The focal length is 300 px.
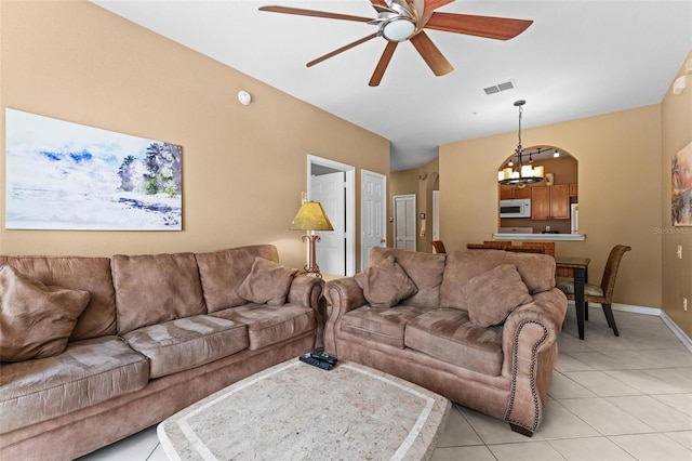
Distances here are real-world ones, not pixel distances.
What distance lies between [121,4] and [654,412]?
4574mm

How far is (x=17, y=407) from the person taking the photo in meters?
1.23

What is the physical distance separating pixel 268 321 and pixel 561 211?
264 inches

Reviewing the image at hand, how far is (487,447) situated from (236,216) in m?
2.79

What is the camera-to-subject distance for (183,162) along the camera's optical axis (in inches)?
108

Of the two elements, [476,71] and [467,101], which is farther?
[467,101]

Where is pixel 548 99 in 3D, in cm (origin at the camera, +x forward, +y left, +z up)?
(373, -253, 164)

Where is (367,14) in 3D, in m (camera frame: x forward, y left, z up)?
(2.33, -0.16, 1.68)

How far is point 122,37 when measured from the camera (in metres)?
2.36

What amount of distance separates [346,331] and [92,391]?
1.55 meters

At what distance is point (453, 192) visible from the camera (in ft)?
18.4

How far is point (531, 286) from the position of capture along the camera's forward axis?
83.8 inches

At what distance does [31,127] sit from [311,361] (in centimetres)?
237

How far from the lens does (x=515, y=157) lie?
553cm

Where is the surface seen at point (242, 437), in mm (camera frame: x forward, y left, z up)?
(1033, 356, -714)

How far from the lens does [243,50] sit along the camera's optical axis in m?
2.79

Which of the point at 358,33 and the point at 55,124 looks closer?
the point at 55,124

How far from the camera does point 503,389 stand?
1682 mm

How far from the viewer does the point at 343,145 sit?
4.52 metres

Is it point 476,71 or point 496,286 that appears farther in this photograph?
point 476,71

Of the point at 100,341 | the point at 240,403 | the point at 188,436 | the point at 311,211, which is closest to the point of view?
the point at 188,436

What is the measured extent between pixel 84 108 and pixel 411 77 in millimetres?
2913

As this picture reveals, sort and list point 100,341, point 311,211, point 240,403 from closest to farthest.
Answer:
1. point 240,403
2. point 100,341
3. point 311,211
